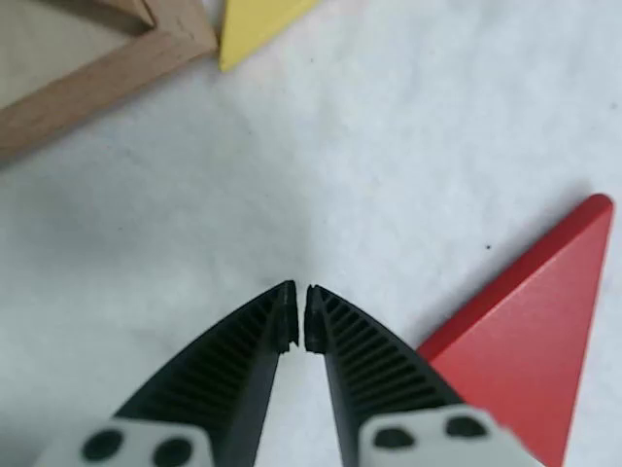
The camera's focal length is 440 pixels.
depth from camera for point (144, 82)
11.0 cm

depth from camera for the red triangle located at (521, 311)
12.7 cm

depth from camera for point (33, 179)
12.2 cm

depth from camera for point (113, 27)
10.6 cm

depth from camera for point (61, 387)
14.7 cm

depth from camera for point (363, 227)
12.5 cm

